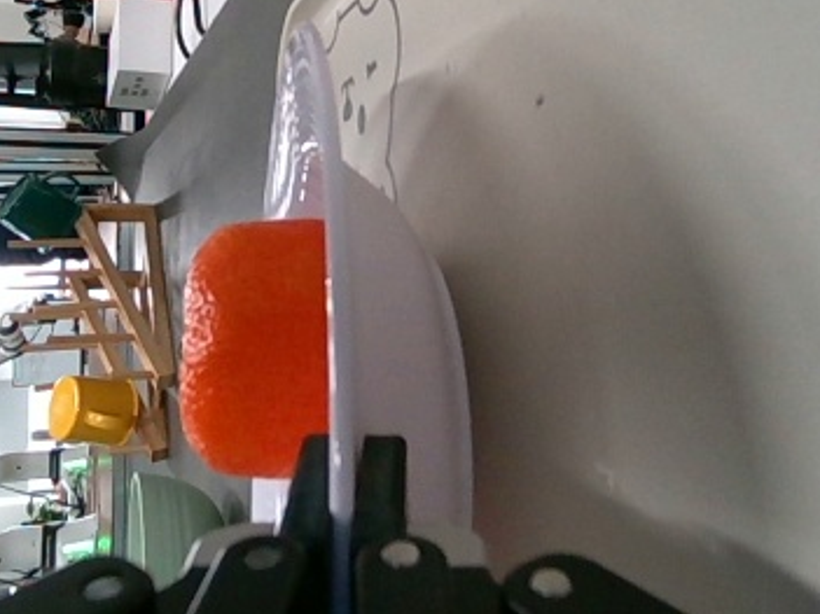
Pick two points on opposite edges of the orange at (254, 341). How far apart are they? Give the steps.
Physical span ≈ 5.6 cm
Edge pixels: (254, 222), (254, 475)
Span in pixels = 475 − 222 = 253 px
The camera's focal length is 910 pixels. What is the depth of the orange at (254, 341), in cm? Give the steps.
Depth = focal length × physical span ÷ span in pixels = 910 × 5.6 ÷ 253 = 20.1 cm
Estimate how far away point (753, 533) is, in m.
0.133
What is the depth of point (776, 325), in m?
0.131
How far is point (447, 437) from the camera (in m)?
0.171
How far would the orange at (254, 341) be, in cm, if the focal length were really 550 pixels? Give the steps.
Depth = focal length × physical span ÷ span in pixels = 550 × 5.6 ÷ 253 = 12.2 cm
